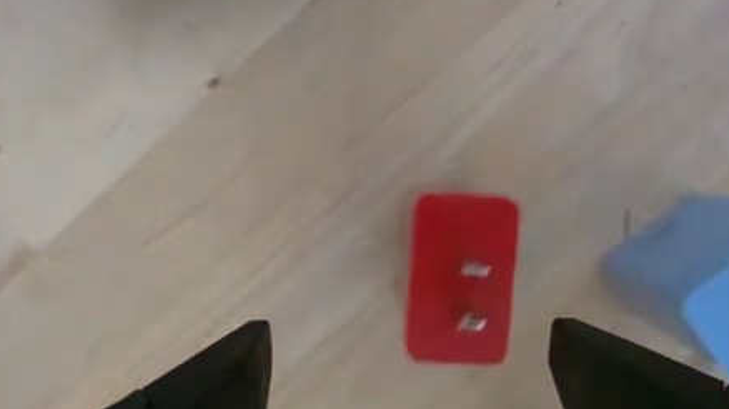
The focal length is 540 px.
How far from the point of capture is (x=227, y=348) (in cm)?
8.9

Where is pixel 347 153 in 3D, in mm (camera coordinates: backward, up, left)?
(-190, 17, 6)

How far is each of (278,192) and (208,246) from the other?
0.033m

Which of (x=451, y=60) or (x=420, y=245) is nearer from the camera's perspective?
(x=420, y=245)

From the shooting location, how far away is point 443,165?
0.190 meters

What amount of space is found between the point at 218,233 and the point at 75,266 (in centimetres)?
5.5

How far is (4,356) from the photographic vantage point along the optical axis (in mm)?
199

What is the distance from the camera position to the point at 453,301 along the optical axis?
13.7 cm

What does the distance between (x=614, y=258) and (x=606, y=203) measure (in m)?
0.020

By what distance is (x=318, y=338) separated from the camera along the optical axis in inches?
7.75

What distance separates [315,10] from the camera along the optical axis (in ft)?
0.610

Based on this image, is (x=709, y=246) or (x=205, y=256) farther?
(x=205, y=256)

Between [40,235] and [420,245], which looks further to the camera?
[40,235]

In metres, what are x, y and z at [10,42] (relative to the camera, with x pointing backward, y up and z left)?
(-0.188, 0.056, 0.123)

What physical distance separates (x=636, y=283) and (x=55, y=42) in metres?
0.209

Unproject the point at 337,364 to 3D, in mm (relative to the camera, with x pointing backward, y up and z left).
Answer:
(-198, -60, 10)

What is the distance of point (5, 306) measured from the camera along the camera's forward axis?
19.7 centimetres

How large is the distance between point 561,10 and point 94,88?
0.532ft

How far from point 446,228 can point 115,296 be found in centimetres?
13.1

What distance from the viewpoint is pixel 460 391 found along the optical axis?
7.81 inches

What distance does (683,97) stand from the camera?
187 mm
